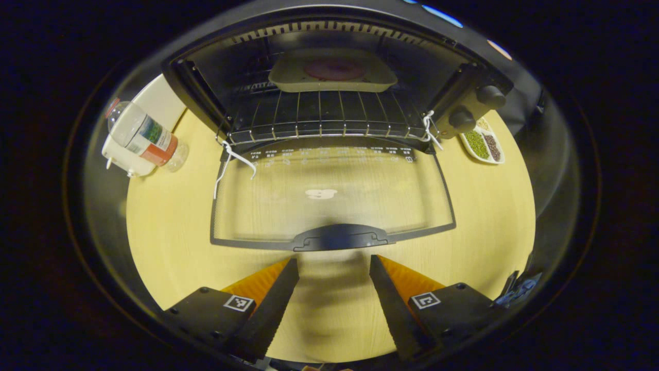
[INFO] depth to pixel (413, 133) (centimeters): 16.5
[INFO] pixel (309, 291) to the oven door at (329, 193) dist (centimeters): 13.1
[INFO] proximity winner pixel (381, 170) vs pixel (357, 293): pixel (357, 293)
